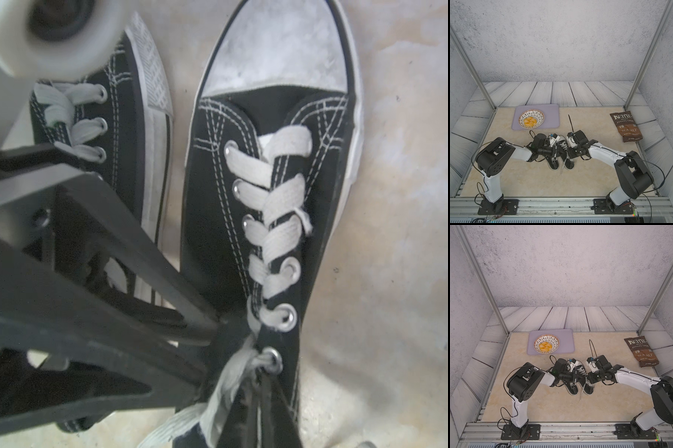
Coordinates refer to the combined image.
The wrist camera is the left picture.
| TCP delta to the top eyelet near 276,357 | Right by 0.5 cm, up by 1.0 cm, back by 0.0 cm. |
